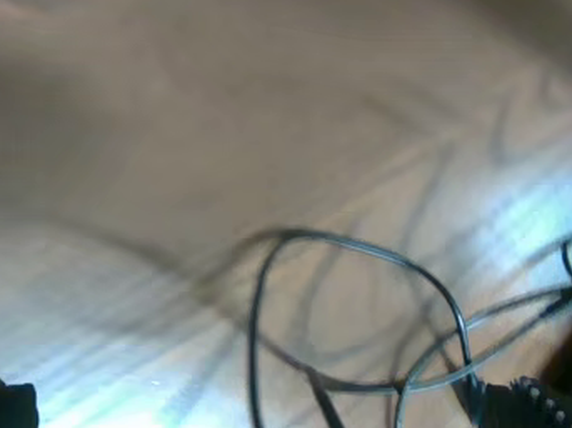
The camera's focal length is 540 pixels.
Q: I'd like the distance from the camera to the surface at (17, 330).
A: 0.231 metres
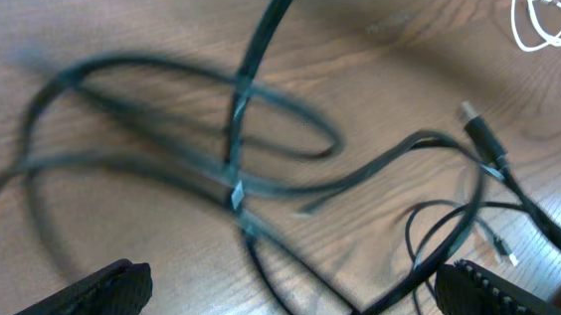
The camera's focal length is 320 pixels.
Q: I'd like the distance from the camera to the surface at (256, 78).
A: 0.370 metres
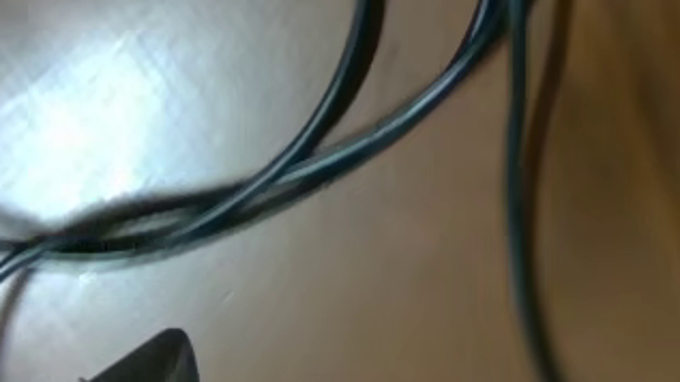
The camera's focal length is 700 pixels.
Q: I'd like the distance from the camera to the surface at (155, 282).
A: 0.219 metres
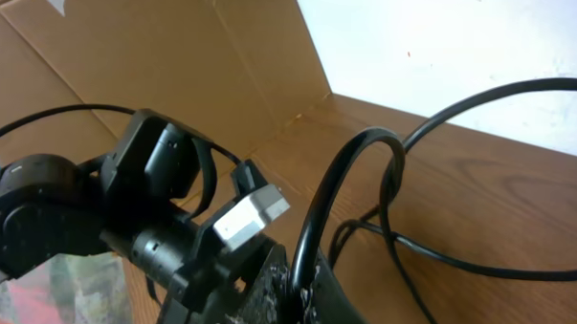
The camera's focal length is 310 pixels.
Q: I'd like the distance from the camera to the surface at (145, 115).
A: 0.248 metres
